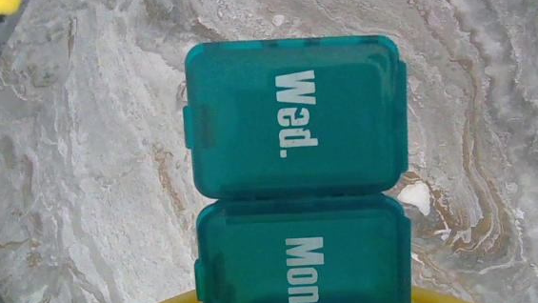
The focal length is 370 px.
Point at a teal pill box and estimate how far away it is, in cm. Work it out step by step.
Location: (289, 118)
Edge pixels: (184, 121), (405, 113)
Span in pixels = sqrt((405 - 184)^2 + (121 - 113)^2) = 221 px
Actual span ≈ 4.0 cm
Distance = focal length * actual span / span in pixels = 370 * 4.0 / 221 = 6.7 cm
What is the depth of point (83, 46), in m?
0.402
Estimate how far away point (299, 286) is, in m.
0.069
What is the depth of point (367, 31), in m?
0.271
